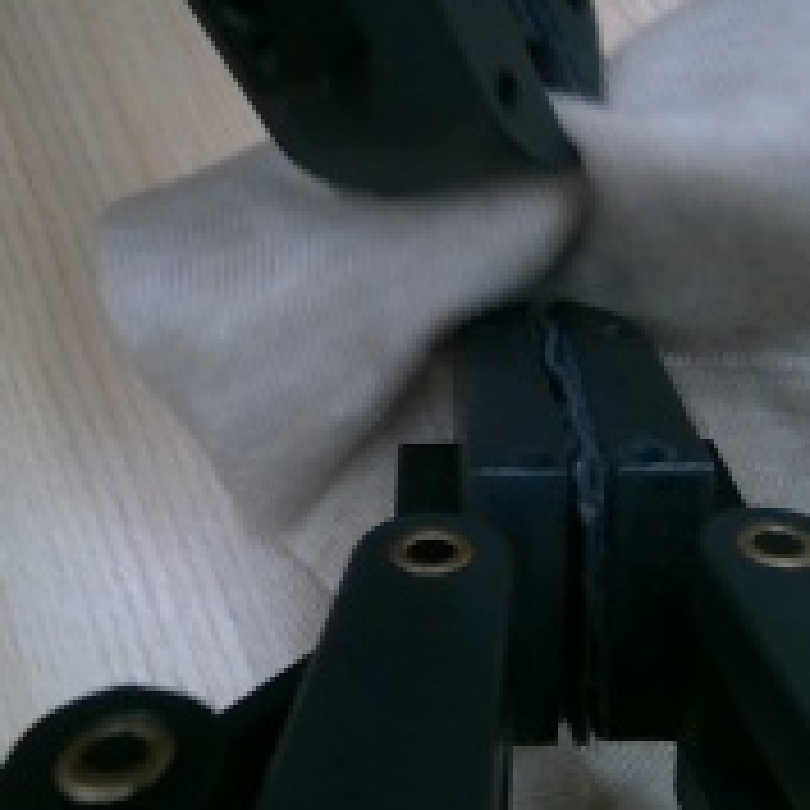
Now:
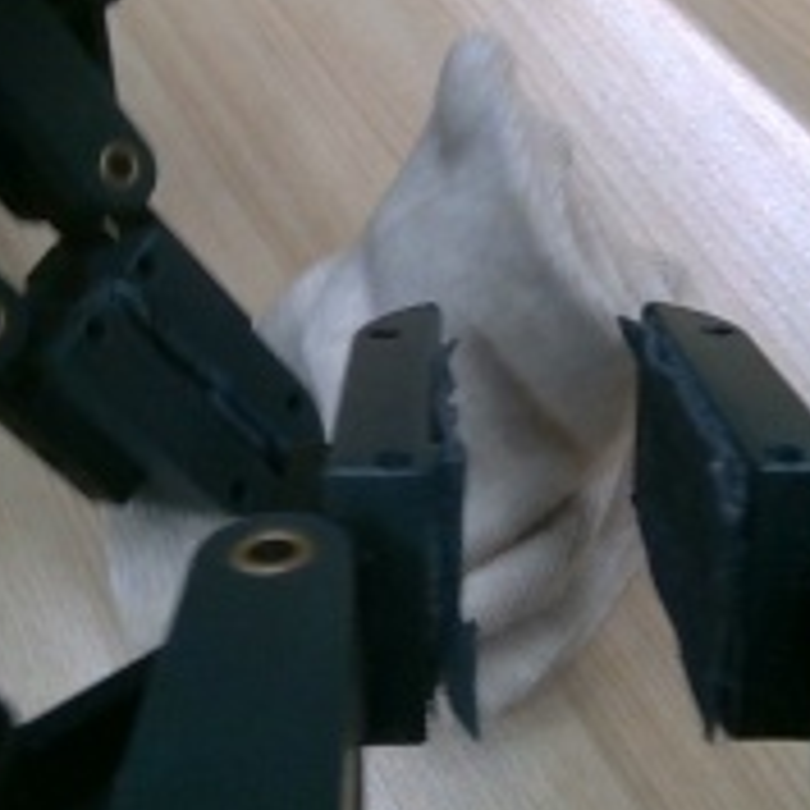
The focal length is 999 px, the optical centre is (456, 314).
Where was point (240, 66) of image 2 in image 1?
hidden
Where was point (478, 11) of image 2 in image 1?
hidden
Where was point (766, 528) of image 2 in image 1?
on the gripper
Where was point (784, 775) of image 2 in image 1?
out of view
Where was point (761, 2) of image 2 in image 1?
out of view
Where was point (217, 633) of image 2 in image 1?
on the gripper
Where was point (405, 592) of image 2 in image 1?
on the gripper
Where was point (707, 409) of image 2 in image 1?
on the gripper
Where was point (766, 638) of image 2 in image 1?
on the gripper
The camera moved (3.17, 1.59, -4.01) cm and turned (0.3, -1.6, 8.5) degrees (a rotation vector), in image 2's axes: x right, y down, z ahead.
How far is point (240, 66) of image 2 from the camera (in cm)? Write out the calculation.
Match in image 1: hidden, so can't triangulate
Depth by eye ≈ 19.4 cm
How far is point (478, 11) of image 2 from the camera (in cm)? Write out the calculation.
Match in image 1: hidden, so can't triangulate
Depth by eye ≈ 19.0 cm
